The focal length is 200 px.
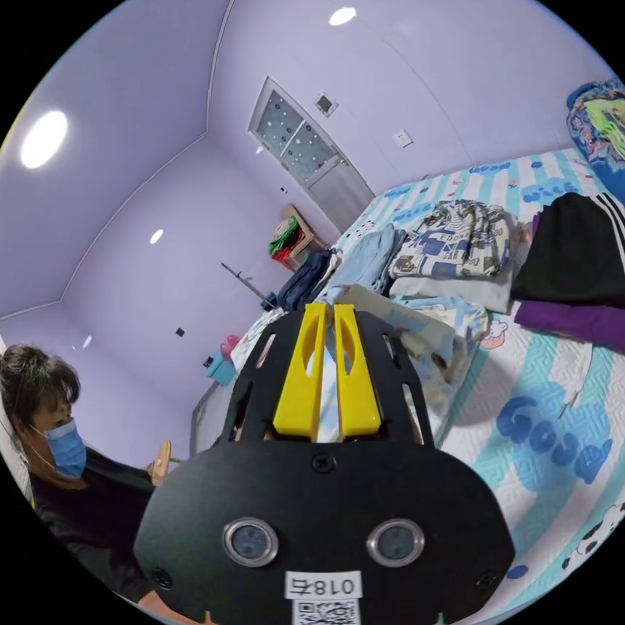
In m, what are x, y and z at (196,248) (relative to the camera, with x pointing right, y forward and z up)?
(-1.519, 2.364, 0.807)

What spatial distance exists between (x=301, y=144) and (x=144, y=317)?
2.709m

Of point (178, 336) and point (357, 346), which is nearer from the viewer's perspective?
point (357, 346)

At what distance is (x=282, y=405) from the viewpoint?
67mm

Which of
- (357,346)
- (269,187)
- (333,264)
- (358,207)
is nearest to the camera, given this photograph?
(357,346)

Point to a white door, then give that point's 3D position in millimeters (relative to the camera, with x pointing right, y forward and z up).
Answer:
[319, 161], at (40, 1528, 1335)

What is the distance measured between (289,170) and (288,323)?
235.5 centimetres

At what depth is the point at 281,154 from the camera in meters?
1.723

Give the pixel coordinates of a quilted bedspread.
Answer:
(559, 417)

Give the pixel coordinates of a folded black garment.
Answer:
(582, 251)

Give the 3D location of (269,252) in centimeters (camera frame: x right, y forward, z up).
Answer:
(-55.9, 256.4, 77.1)

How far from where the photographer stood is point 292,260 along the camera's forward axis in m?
2.542

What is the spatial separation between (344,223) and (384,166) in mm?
946

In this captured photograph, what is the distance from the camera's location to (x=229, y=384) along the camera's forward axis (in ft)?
8.142

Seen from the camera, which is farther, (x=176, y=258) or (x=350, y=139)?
(x=176, y=258)

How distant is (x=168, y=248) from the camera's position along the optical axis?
2.207m

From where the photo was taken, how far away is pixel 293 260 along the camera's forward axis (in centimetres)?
253.2

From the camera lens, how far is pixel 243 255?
2.632 metres

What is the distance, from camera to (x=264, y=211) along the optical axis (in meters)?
2.648

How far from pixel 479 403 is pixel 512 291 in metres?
0.253
